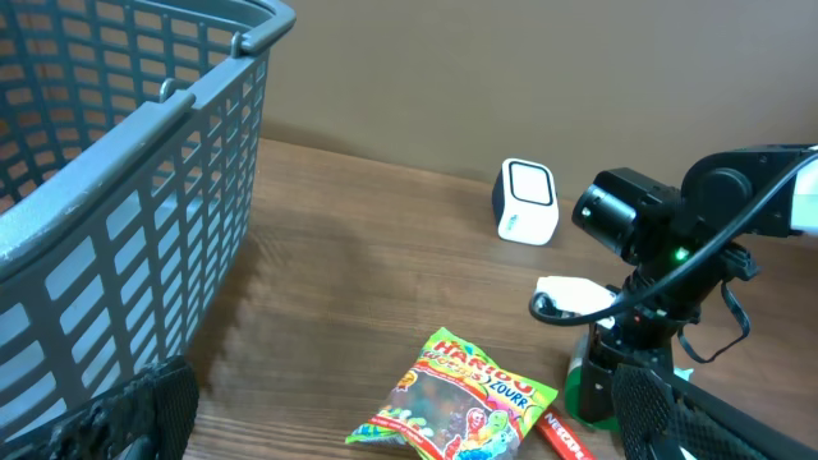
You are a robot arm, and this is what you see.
Q: If I'm looking through this camera, how far away is the gummy bag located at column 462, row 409?
Options: 21.8 centimetres | 60.8 centimetres | 36.4 centimetres
A: 36.4 centimetres
Q: L/R offset to the gummy bag from the tips?
Options: 4.6 centimetres to the left | 4.6 centimetres to the right
A: 4.6 centimetres to the right
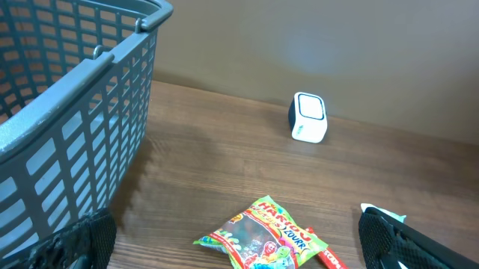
Q: If I'm looking through this camera, how far away is the gummy bag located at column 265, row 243?
Options: 74.9 centimetres | 35.8 centimetres | 156.6 centimetres
A: 35.8 centimetres
Q: L/R offset to the gummy bag from the tips?
Options: 3.8 centimetres to the right | 3.8 centimetres to the left
A: 3.8 centimetres to the right
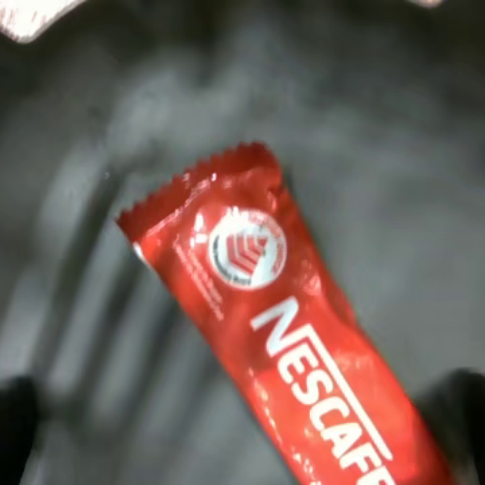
Q: If I'm looking through this camera, how far away is the packet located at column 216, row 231?
Options: 5.9 centimetres | 8.8 centimetres
A: 8.8 centimetres
Q: L/R offset to the packet from the tips?
A: 0.7 centimetres to the left
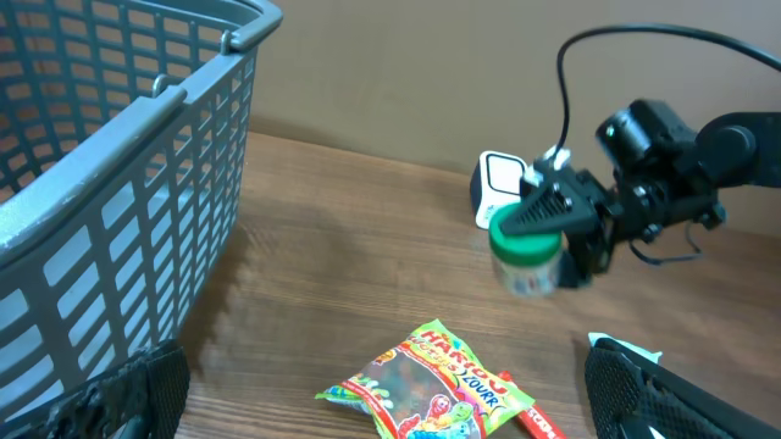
Q: If I'm looking through this camera, how far away is the gummy bag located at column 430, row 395?
Options: 8.3 centimetres | 35.9 centimetres | 22.1 centimetres | 13.6 centimetres
A: 35.9 centimetres
Q: L/R offset to the gummy bag from the tips?
Options: 3.6 centimetres to the left | 3.6 centimetres to the right
A: 3.6 centimetres to the right
